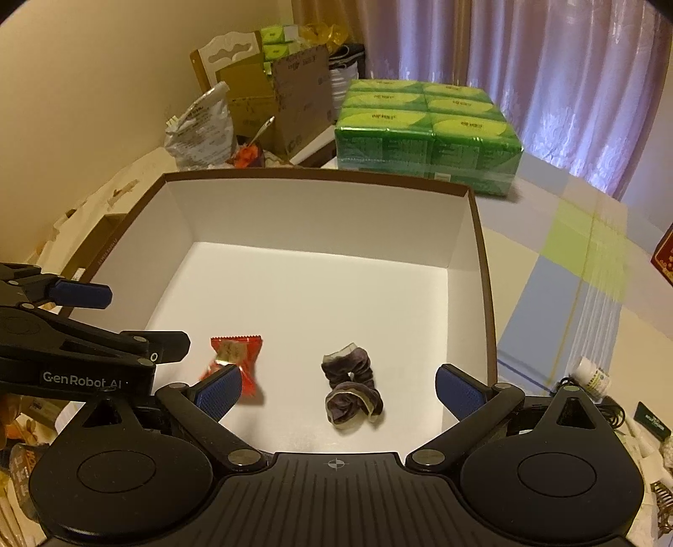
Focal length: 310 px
How do the spot at pixel 126,138 and the red candy packet at 238,349 compare, which is closer to the camera?
1. the red candy packet at 238,349
2. the spot at pixel 126,138
Answer: 1
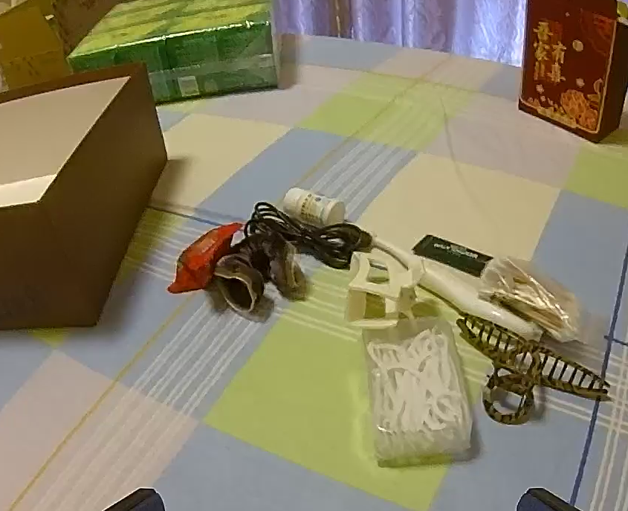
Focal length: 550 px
How do the spot at pixel 476,189 and the spot at pixel 250,259 compare, which is closer to the camera?
1. the spot at pixel 476,189
2. the spot at pixel 250,259
Answer: 2
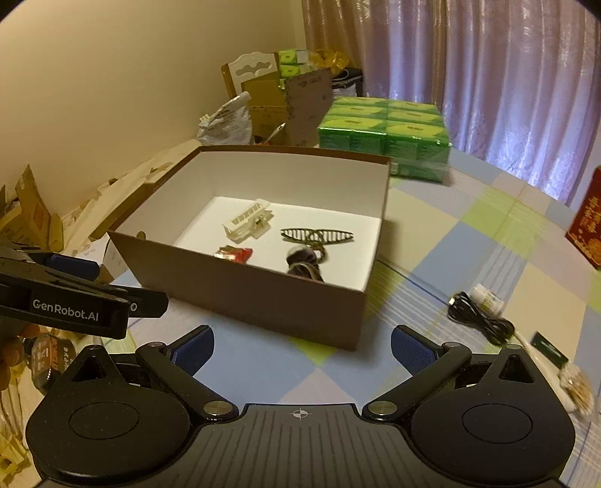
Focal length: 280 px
How do the spot at pixel 203,41 and the spot at pixel 271,326 compare, which is closer to the camera?
1. the spot at pixel 203,41
2. the spot at pixel 271,326
Answer: 2
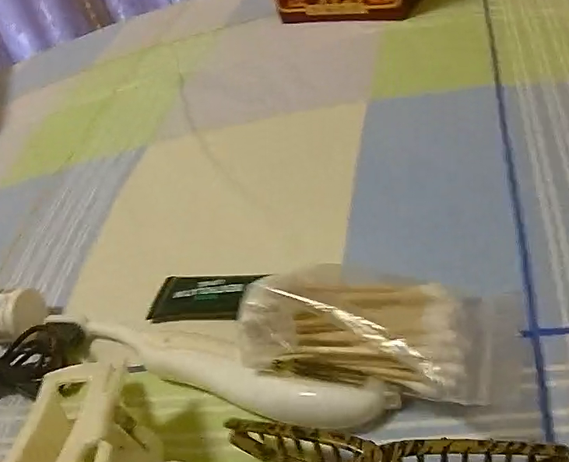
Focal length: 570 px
How do the white clip at 71,455 and the table at 444,197 compare, which is closer to the camera?
1. the white clip
2. the table
Answer: 1
